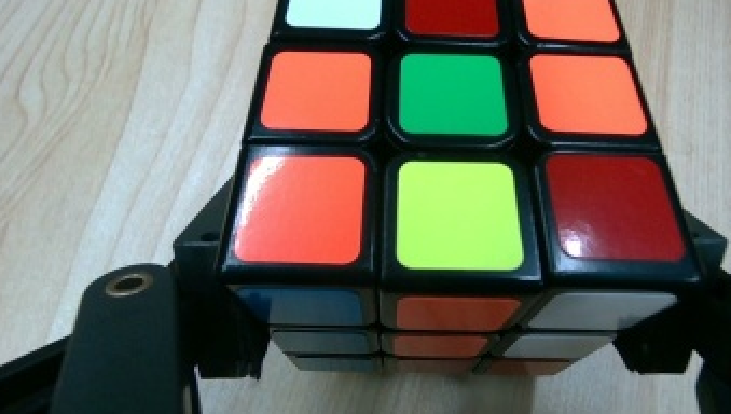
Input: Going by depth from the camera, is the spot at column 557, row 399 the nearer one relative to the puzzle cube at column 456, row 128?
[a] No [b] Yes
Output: a
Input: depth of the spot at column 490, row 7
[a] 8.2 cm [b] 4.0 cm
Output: a
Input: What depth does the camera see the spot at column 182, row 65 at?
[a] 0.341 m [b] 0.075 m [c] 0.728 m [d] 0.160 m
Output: d
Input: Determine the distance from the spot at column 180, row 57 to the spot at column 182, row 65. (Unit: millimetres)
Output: 4 mm.
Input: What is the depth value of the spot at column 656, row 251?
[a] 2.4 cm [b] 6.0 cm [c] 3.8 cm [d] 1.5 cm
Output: b
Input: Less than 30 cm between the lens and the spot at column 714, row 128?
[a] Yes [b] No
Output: a
